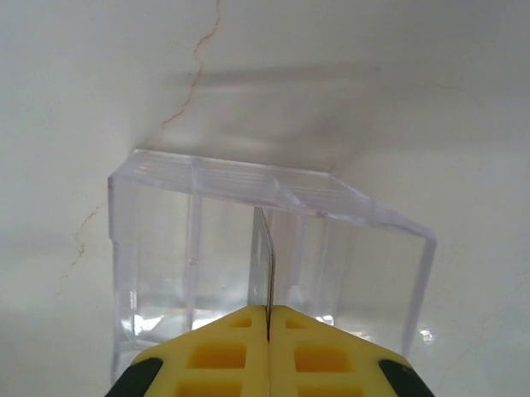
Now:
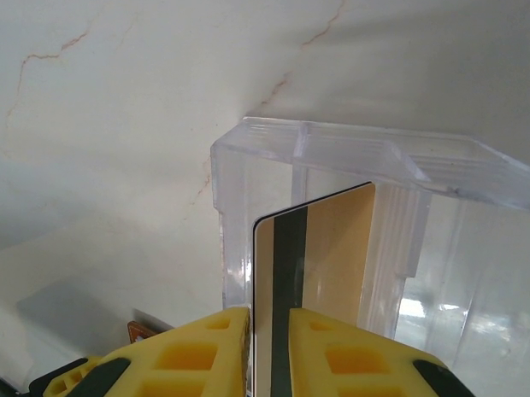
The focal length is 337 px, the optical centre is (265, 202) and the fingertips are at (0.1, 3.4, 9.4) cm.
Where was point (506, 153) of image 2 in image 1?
[353, 186]
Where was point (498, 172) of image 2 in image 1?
[349, 200]
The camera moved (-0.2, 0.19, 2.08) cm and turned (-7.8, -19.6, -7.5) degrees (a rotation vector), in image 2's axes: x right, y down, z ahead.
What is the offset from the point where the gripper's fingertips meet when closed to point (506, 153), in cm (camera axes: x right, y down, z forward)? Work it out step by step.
Same point in image 1: (353, 186)
Lens distortion: small
Corrected for the turn = (353, 186) rotated by (7.8, 19.6, 7.5) degrees = (502, 155)
Disparity in x = 502 − 506 = -4 px, too small to triangulate
Estimated depth ≈ 11.0 cm
Right of the camera = (x − centre x) × depth ÷ focal length = (506 − 265) × 11.0 ÷ 337 = 7.9 cm
Down from the camera = (y − centre y) × depth ÷ focal length = (153 − 202) × 11.0 ÷ 337 = -1.6 cm
From the fingertips = (right, down, depth) − fingertips = (7.9, -1.6, 11.0) − (0.1, 3.4, 9.4) = (7.8, -5.0, 1.6) cm
Would the fingertips close on that exact spot? no
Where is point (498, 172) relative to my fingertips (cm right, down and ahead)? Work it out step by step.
Same point in image 1: (349, 200)
Lens distortion: small
Corrected for the turn = (349, 200) rotated by (7.8, 19.6, 7.5) degrees = (493, 171)
Disparity in x = 493 − 498 = -5 px, too small to triangulate
Estimated depth ≈ 11.2 cm
Right of the camera ≈ 7.9 cm
Down from the camera ≈ -1.0 cm
From the fingertips = (right, down, depth) − fingertips = (7.9, -1.0, 11.2) − (0.1, 3.4, 9.4) = (7.8, -4.4, 1.8) cm
Would the fingertips close on that exact spot? no
